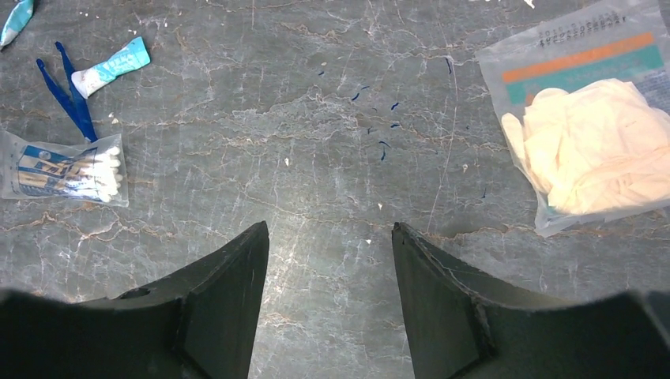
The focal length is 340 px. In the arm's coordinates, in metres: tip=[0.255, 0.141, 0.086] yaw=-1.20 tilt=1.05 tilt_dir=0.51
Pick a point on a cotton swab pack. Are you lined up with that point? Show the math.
Cotton swab pack: pixel (67, 170)
Spot straight below the gripper: (360, 232)
Offset right in the picture ≈ -0.230 m
Offset up in the picture ≈ 0.051 m
Picture right, in the arm's axes = (cos(yaw), sin(yaw)) = (cos(-1.20), sin(-1.20)) = (0.362, -0.932)
Picture up, in the arm's axes = (-sin(yaw), cos(yaw)) = (0.932, 0.362)
Move = offset right · picture right + offset up · picture up = -0.230 · (0.362, -0.932) + 0.051 · (0.932, 0.362) = (-0.036, 0.233) m
New position = tip + move = (0.255, 0.141) + (-0.036, 0.233) = (0.219, 0.374) m
Length of the move = √((-0.036)² + 0.233²) = 0.236 m
Lined up (within 0.02 m)? 0.236 ≥ 0.02, so no
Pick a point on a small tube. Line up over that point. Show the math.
Small tube: pixel (111, 67)
Spot straight below the gripper: (360, 232)
Offset right in the picture ≈ -0.206 m
Offset up in the picture ≈ 0.138 m
Picture right, in the arm's axes = (cos(yaw), sin(yaw)) = (cos(-1.20), sin(-1.20)) = (0.362, -0.932)
Picture up, in the arm's axes = (-sin(yaw), cos(yaw)) = (0.932, 0.362)
Move = offset right · picture right + offset up · picture up = -0.206 · (0.362, -0.932) + 0.138 · (0.932, 0.362) = (0.054, 0.242) m
New position = tip + move = (0.255, 0.141) + (0.054, 0.242) = (0.309, 0.383) m
Length of the move = √(0.054² + 0.242²) = 0.248 m
Already lined up (within 0.02 m)? 0.248 ≥ 0.02, so no
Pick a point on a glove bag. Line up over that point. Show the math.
Glove bag: pixel (600, 142)
Spot straight below the gripper: (360, 232)
Offset right in the picture ≈ 0.138 m
Offset up in the picture ≈ 0.048 m
Picture right, in the arm's axes = (cos(yaw), sin(yaw)) = (cos(-1.20), sin(-1.20)) = (0.362, -0.932)
Picture up, in the arm's axes = (-sin(yaw), cos(yaw)) = (0.932, 0.362)
Move = offset right · picture right + offset up · picture up = 0.138 · (0.362, -0.932) + 0.048 · (0.932, 0.362) = (0.095, -0.111) m
New position = tip + move = (0.255, 0.141) + (0.095, -0.111) = (0.350, 0.030) m
Length of the move = √(0.095² + (-0.111)²) = 0.146 m
Already lined up (within 0.02 m)? 0.146 ≥ 0.02, so no
